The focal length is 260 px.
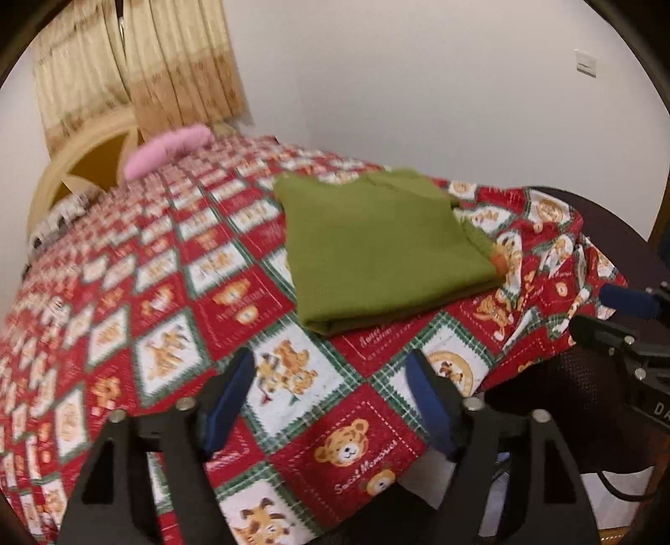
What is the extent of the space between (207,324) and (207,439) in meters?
0.196

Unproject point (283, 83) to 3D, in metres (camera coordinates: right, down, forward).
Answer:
(-0.347, -1.561, 1.499)

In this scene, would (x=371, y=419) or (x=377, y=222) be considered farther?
(x=377, y=222)

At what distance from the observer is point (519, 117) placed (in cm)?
65.2

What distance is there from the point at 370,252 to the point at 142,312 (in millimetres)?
291

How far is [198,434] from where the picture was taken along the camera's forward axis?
6.6 cm

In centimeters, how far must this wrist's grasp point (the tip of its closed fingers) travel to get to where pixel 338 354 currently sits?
6.8

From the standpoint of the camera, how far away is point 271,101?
1550 mm

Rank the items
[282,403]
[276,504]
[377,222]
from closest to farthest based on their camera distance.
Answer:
[276,504] → [282,403] → [377,222]

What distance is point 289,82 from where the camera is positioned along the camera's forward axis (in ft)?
4.967

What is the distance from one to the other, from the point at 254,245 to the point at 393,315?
0.711ft

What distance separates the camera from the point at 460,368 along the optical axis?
0.167m

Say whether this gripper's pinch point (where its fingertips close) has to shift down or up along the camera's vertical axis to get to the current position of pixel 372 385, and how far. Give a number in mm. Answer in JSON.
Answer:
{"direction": "down", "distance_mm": 35}

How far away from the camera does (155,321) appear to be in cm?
25.6

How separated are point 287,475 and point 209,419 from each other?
0.317ft

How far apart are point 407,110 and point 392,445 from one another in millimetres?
1492

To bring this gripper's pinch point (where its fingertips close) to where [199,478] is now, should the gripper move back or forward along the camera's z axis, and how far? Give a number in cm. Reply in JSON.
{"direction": "back", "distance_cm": 8.4}

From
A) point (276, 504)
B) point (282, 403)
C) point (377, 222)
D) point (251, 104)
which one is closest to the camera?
point (276, 504)

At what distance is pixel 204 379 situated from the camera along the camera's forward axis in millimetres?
196

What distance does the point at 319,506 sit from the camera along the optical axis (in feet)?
0.374

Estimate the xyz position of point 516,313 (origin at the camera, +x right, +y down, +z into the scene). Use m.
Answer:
(0.169, 0.024, 0.186)

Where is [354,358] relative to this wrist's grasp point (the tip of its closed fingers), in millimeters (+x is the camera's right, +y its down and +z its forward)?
(20, 20, 60)

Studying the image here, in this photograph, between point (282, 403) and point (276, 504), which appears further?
point (282, 403)

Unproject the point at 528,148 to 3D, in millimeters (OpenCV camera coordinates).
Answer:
(827, -573, 706)

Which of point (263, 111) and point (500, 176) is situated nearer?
point (500, 176)

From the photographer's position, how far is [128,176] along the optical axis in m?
1.005

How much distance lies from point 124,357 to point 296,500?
0.244 metres
